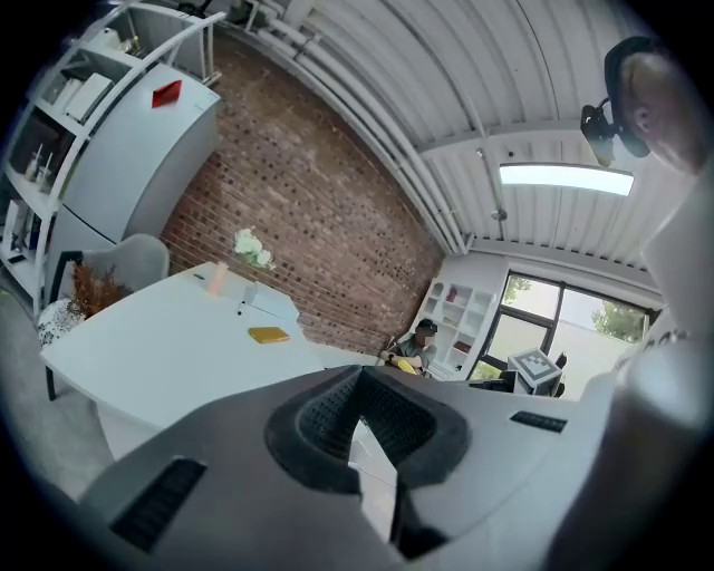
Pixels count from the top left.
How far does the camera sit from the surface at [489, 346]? Roughly 7 ft
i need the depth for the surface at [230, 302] Roughly 2 ft
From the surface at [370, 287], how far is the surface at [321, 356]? Roughly 3 ft
